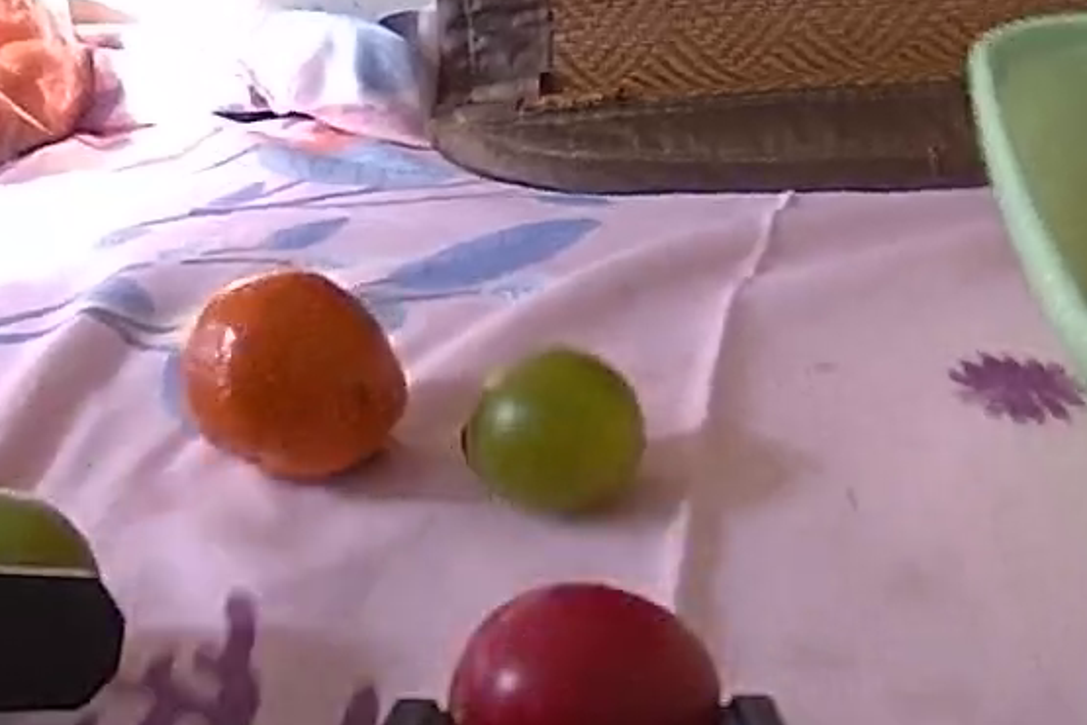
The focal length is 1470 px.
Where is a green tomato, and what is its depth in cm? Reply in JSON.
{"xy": [559, 435], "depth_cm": 23.1}
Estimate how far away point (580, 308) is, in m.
0.30
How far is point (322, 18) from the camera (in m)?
0.46
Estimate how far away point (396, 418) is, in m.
0.26
